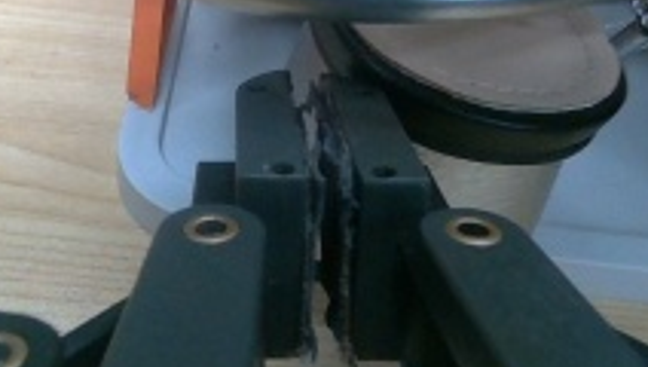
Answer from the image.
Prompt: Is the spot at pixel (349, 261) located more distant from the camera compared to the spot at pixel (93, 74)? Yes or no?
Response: no

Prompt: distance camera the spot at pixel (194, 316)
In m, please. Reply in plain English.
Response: About 0.062m from the camera.

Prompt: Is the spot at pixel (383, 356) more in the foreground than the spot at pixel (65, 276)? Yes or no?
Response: yes

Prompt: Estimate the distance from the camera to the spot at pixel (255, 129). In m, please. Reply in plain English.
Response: About 0.093m.

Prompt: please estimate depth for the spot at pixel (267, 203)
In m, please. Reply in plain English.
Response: It's roughly 0.082m from the lens.

